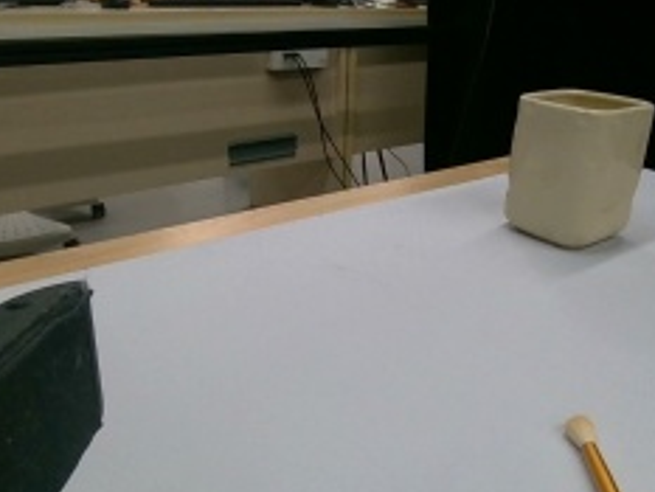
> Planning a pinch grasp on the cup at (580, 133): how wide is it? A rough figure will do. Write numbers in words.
ten centimetres
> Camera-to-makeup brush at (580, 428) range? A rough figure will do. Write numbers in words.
twenty-seven centimetres
